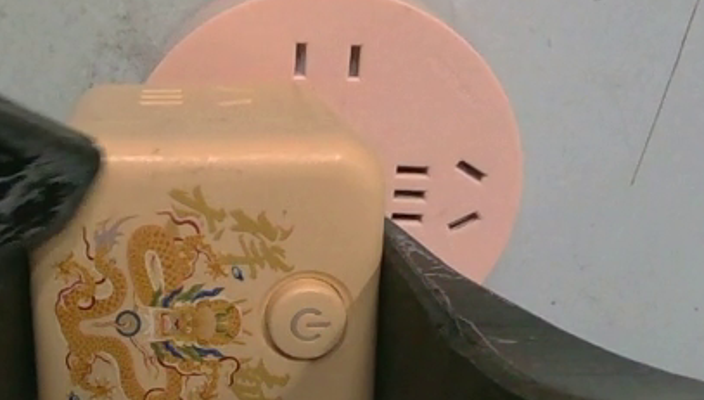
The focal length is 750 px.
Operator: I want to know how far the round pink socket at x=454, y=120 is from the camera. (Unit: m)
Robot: 0.189 meters
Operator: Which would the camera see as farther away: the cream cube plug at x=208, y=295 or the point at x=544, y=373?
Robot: the cream cube plug at x=208, y=295
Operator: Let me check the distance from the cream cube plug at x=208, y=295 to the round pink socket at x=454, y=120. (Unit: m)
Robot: 0.096 meters
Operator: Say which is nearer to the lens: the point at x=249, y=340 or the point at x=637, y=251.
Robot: the point at x=249, y=340
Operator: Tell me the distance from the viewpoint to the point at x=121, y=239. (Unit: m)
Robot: 0.107 meters
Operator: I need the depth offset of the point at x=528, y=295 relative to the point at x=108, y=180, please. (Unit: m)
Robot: 0.139 meters
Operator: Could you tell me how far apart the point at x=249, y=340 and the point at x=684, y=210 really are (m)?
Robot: 0.167 meters
